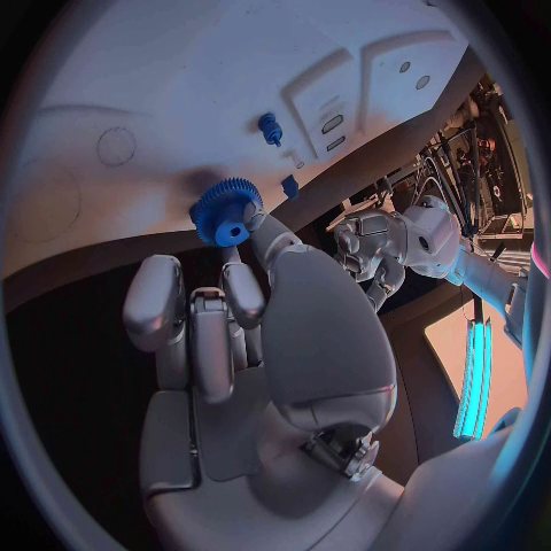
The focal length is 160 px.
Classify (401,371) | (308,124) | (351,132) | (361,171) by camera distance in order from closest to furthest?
(308,124)
(351,132)
(361,171)
(401,371)

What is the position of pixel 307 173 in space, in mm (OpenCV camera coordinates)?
(53, -119, 207)

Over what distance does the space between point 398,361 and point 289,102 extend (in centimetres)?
229.8

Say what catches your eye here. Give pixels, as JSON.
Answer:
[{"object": "gear", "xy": [226, 211]}, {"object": "board", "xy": [173, 80]}]

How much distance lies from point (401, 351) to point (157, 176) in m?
2.448

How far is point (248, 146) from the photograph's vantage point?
11.0cm

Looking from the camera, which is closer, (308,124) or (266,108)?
(266,108)

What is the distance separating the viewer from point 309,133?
0.380 feet

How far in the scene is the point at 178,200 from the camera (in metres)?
0.121

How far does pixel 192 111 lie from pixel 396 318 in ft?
9.755

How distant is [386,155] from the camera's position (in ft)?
0.839

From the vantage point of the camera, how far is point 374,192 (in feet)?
4.146

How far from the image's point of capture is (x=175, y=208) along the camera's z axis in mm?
127

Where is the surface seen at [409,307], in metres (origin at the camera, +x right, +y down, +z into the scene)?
(2.373, 0.441, 2.022)

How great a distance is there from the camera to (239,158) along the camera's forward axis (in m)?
0.119

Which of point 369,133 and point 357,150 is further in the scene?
point 357,150

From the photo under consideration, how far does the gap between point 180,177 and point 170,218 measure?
5.0 cm

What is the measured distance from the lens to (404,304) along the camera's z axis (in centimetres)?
214.2
